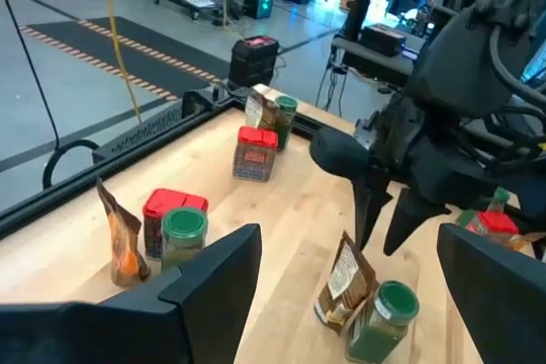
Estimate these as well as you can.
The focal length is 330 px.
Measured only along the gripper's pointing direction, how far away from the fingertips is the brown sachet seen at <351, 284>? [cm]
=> 20.1 cm.
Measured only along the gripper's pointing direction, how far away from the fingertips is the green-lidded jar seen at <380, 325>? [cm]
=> 16.5 cm.
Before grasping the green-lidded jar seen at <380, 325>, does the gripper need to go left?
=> Nope.
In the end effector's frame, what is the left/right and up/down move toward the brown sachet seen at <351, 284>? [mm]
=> Right 26 mm, down 167 mm.
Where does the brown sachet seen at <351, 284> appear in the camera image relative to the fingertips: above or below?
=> Below.
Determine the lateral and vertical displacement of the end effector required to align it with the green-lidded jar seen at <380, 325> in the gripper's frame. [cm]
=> Right 5.3 cm, down 18.9 cm.
